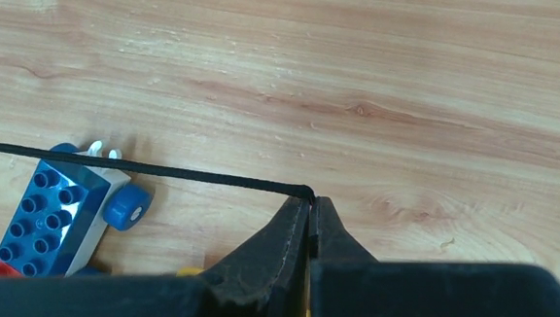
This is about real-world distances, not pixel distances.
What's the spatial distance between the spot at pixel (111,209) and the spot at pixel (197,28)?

around 116 mm

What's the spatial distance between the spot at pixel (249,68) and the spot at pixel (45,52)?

around 133 mm

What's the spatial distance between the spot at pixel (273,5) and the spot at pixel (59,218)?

around 162 mm

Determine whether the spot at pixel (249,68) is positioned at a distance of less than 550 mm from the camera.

yes

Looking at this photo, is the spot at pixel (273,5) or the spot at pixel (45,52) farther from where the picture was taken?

the spot at pixel (45,52)

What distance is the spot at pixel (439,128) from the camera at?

around 226 mm

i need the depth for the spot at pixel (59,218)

around 230 mm

